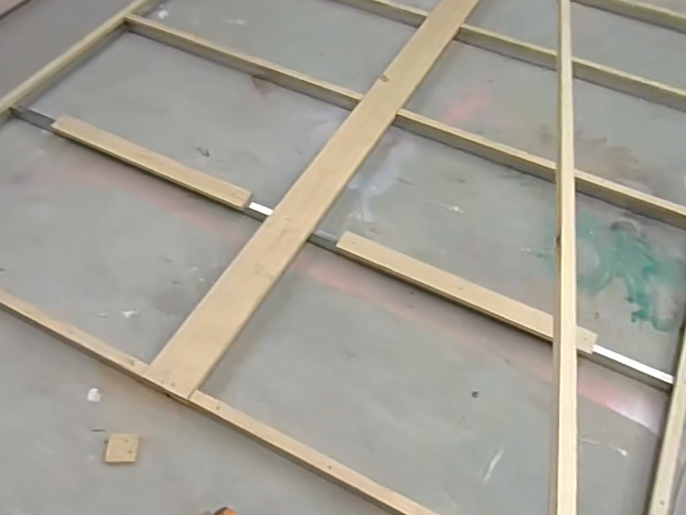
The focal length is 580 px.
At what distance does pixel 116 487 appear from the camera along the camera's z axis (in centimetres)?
135.7

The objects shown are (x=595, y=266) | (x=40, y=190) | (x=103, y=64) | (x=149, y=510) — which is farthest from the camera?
(x=103, y=64)

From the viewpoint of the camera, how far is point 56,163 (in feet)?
6.199

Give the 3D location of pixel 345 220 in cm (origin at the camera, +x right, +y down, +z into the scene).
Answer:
(1.1, -11.1, 174.0)

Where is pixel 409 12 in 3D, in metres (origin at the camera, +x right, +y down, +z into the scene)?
(0.270, -0.984, 2.296)

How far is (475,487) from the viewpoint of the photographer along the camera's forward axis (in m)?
1.358

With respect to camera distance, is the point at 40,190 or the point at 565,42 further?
the point at 40,190

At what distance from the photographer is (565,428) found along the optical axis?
2.386ft

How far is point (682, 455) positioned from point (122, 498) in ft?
4.291

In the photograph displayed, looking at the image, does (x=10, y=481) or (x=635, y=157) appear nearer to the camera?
(x=10, y=481)

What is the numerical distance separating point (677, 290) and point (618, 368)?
1.190 feet

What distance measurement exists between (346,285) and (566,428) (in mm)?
968

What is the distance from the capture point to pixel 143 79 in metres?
2.031

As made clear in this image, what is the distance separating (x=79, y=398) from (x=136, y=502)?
308mm

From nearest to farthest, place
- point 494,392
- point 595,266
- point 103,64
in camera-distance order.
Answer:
point 494,392 < point 595,266 < point 103,64

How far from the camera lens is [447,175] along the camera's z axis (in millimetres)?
1856

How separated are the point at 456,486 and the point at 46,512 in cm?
93.5

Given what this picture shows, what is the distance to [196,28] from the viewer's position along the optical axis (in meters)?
2.268

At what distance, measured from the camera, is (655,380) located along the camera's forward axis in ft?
4.664

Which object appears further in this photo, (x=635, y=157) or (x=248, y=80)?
(x=248, y=80)

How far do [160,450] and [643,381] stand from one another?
3.949 feet

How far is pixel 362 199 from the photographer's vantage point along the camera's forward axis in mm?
1845

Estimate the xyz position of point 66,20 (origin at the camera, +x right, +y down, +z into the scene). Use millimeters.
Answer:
(-1106, -954, 2387)
